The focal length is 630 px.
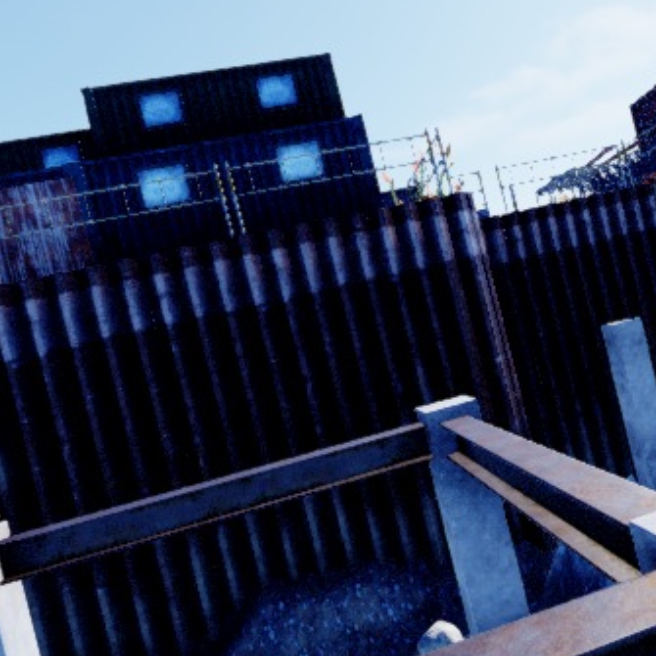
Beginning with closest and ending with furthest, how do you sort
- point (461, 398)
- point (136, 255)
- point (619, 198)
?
point (461, 398) < point (136, 255) < point (619, 198)

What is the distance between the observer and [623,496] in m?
3.00

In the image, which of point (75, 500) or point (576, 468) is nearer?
point (576, 468)

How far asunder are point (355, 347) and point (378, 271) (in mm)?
1486

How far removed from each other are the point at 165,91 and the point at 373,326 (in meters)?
9.04

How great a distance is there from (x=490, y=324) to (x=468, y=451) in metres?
5.64

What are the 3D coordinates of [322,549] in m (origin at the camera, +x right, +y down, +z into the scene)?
(-0.02, 3.89, 11.27)

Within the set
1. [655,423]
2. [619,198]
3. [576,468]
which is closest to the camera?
[576,468]

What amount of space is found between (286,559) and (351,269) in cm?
523

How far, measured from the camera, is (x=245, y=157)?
1396 cm

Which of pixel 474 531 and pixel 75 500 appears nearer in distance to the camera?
pixel 474 531

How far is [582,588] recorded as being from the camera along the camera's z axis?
29.9 ft

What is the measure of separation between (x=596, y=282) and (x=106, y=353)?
11.7 metres

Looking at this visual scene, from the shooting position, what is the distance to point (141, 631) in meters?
11.1

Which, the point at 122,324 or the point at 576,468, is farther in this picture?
the point at 122,324

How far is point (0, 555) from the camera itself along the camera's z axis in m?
6.84

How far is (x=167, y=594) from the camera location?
440 inches

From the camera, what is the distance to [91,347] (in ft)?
37.4

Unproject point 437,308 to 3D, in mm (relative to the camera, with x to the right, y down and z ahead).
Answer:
(2100, -373, 11526)

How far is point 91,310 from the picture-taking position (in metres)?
11.4

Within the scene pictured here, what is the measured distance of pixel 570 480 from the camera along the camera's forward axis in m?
3.50

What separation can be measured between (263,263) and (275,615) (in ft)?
19.6

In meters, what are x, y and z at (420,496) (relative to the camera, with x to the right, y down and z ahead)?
(1.73, 3.06, 11.32)
